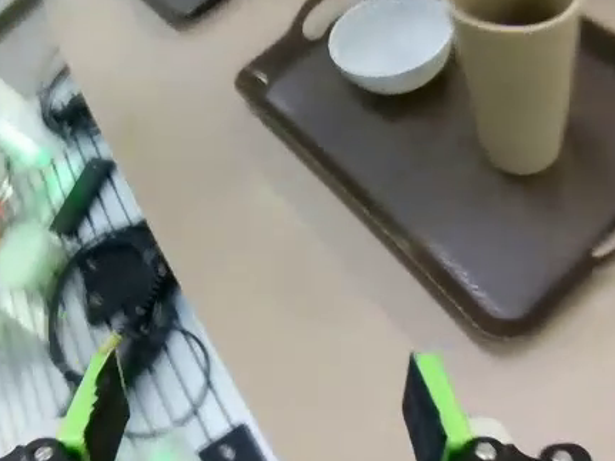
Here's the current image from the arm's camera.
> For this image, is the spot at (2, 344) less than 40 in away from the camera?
Yep
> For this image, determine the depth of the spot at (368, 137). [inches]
17.9 in
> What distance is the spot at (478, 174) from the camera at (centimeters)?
39.9 cm
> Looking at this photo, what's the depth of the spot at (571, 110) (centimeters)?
39.5 cm
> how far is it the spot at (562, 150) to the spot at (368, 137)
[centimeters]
16.9 cm
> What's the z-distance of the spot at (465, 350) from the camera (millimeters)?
344 mm
